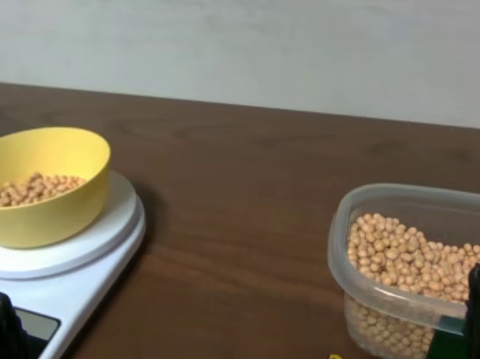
> Tell me the distance from the viewpoint to the scale at 56,277. [centimetres] Answer in JSON.
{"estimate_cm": 31.8}
> In the approach direction, what's the distance between the fingertips and the pale yellow bowl at 52,151, in centimetres? Answer in JSON.
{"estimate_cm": 28.6}
> How much do the fingers need to go left or right to get in line with the scale at 56,277, in centimetres? Answer in JSON. Positive means left.
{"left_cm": 12.5}
